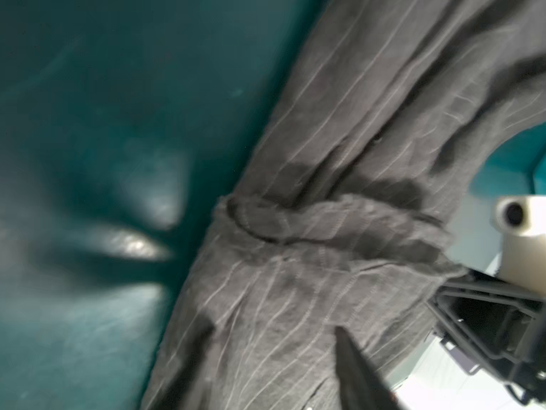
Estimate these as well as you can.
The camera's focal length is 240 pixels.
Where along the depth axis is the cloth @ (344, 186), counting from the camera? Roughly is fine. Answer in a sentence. Judging by eye, the cloth @ (344, 186) is 10 centimetres from the camera.
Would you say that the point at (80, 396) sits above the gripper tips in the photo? No.
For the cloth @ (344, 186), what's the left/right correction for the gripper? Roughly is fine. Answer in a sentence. The lateral shift required before the jaws line up with the cloth @ (344, 186) is 3 centimetres right.
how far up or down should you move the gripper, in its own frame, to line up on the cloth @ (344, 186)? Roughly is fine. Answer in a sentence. In the gripper frame, the cloth @ (344, 186)'s up/down displacement from the approach line is 5 centimetres up.
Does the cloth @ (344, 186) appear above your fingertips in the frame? Yes.
